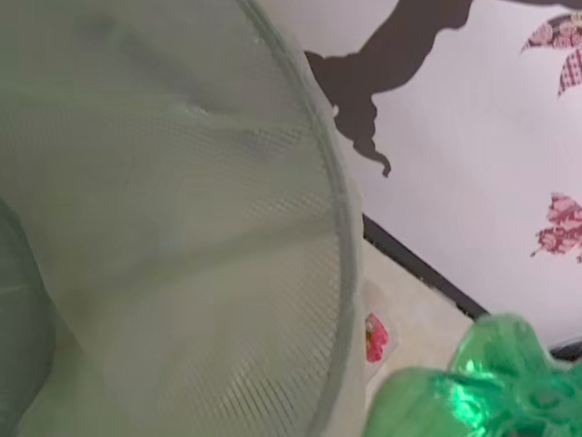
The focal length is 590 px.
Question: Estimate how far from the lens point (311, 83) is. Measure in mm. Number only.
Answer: 293

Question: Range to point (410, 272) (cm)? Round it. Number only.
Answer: 76

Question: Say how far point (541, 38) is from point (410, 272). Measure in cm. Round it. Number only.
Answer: 37

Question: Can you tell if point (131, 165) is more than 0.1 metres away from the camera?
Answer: yes

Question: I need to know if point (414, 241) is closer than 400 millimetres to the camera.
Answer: no

